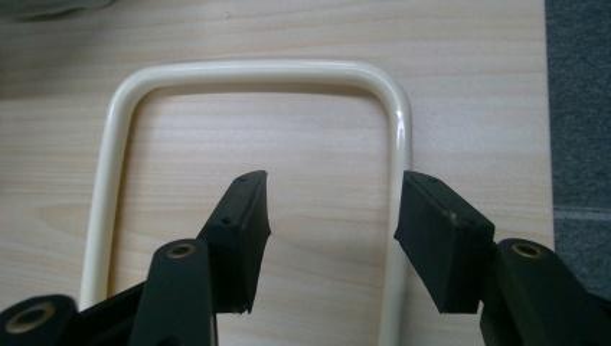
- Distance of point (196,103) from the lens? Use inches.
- 6.9 in
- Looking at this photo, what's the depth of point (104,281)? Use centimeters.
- 17.6 cm
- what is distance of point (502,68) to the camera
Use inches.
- 5.7 in
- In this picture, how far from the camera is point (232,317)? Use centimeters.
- 15.9 cm
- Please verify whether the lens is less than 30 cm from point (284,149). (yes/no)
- Yes
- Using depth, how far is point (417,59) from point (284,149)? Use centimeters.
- 7.9 cm
